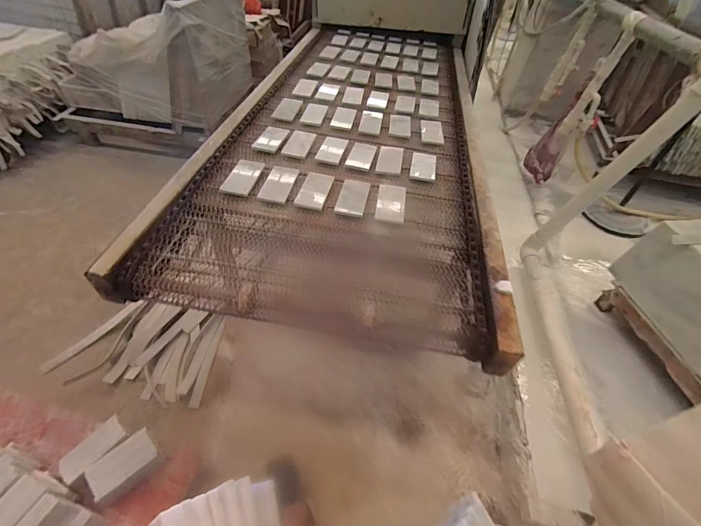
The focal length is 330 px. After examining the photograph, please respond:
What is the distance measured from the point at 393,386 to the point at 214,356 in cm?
72.4

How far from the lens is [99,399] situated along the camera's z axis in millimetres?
1155

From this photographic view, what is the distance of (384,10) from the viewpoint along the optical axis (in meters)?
1.787

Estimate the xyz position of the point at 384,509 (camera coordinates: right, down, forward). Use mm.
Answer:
(105, 756, 1022)

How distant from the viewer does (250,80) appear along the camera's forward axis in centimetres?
232.4

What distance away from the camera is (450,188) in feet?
3.215

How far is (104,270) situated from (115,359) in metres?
0.767

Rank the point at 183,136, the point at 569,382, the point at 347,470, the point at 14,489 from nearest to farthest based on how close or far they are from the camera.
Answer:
the point at 14,489, the point at 347,470, the point at 569,382, the point at 183,136

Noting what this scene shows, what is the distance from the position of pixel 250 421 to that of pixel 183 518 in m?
1.019

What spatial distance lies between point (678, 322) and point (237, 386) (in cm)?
169.5

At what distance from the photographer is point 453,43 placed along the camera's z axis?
1.812m

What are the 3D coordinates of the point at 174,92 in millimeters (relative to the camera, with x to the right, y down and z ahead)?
(-948, -919, 1795)

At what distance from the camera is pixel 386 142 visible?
1120 mm

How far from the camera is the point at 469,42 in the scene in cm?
180.2

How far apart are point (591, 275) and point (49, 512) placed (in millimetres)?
2256

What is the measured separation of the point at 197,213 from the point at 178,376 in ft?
2.476

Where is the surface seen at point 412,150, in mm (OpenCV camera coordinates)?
(203, -366, 1091)

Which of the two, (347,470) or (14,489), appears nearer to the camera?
(14,489)

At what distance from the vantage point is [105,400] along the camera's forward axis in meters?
1.159

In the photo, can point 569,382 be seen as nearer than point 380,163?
No

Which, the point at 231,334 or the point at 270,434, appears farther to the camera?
the point at 231,334

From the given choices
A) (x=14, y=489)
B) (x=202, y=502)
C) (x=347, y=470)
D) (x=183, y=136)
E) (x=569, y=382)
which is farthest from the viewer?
(x=183, y=136)

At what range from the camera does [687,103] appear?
1.166 meters
